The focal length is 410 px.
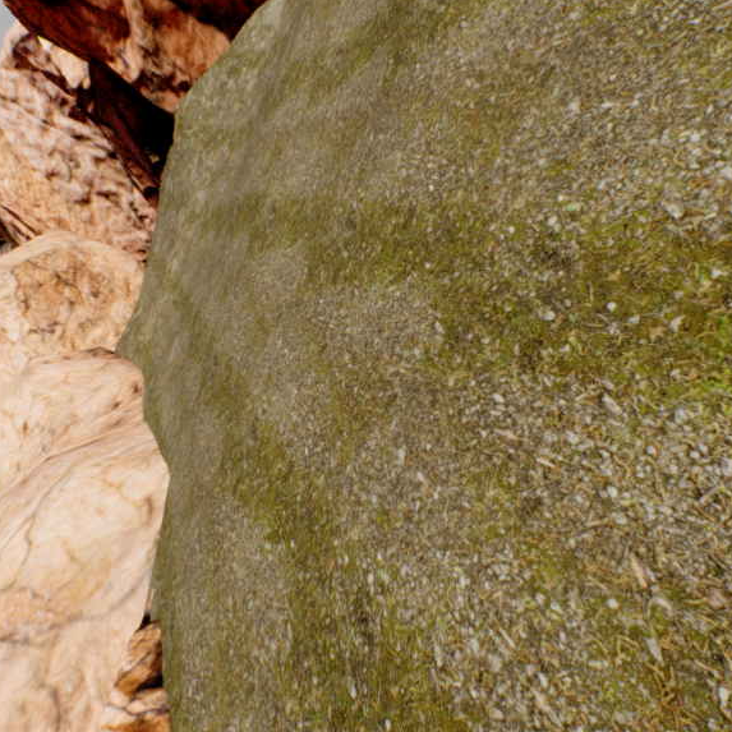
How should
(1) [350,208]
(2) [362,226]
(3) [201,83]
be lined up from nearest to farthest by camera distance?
1. (2) [362,226]
2. (1) [350,208]
3. (3) [201,83]

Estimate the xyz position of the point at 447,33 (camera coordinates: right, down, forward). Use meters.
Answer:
(0.94, -3.85, 4.65)

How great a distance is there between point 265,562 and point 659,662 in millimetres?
3567

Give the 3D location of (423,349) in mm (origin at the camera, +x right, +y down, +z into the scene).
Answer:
(508, -152, 3645)

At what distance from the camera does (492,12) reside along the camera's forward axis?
13.6ft

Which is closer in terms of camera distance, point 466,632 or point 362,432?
point 466,632

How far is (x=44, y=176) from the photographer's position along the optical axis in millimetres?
49331

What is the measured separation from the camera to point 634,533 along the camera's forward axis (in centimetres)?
220

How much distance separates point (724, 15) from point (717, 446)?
2719 millimetres

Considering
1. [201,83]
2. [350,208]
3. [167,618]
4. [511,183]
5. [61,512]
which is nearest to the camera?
[511,183]

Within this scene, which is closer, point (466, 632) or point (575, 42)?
point (466, 632)

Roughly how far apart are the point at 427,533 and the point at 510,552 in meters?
0.65

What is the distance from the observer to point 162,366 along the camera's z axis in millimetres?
13956

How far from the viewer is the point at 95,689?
6807mm

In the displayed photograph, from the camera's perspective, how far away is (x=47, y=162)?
48.0 metres

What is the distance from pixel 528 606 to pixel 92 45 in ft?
100

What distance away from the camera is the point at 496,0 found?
4146 mm

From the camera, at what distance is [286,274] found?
6437mm

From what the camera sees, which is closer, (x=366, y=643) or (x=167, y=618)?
(x=366, y=643)

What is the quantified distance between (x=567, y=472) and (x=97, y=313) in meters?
26.9

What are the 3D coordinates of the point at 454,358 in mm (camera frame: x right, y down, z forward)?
(718, -67, 3364)

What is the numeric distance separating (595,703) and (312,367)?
3793 millimetres

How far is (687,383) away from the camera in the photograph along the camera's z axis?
7.24 feet
